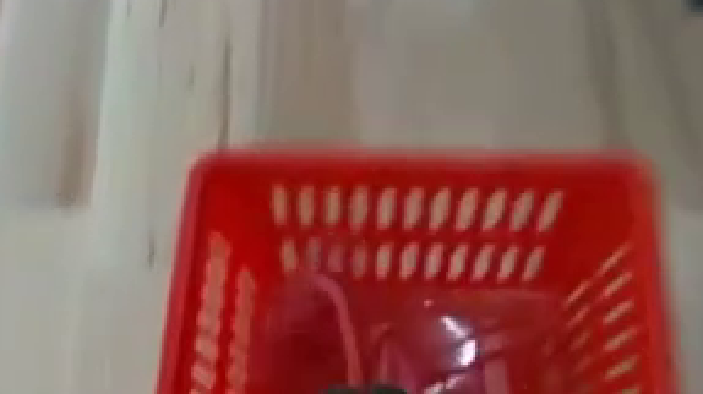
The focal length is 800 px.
**Depth to point column 20, row 182, please.**
Around 26.8 cm.

**How much distance separates the camera from point column 444, row 265?**
It's roughly 22.9 cm from the lens.

**Which is farther out, point column 439, row 219 or point column 224, row 47?**
Point column 224, row 47 is further.

